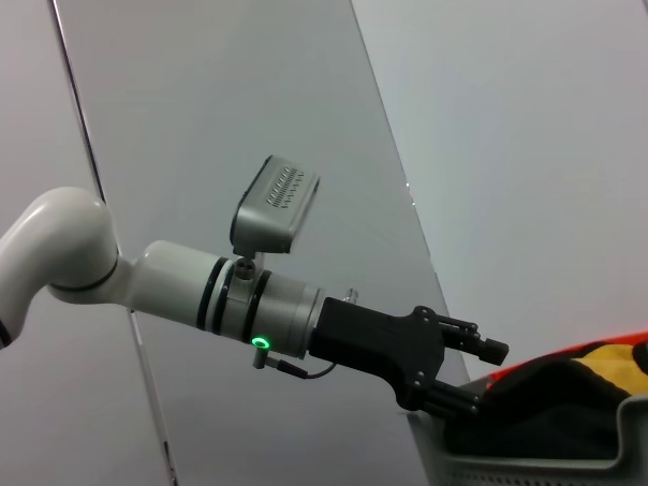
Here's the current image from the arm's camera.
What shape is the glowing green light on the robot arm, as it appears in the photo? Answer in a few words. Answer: An oval ring
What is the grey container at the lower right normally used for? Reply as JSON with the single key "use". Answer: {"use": "holding or storing items"}
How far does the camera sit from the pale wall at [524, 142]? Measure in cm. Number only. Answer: 71
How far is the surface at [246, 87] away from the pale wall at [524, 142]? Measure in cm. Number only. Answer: 37
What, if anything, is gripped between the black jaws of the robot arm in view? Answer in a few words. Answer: Nothing, the jaws are open
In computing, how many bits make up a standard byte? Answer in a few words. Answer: Eight bits
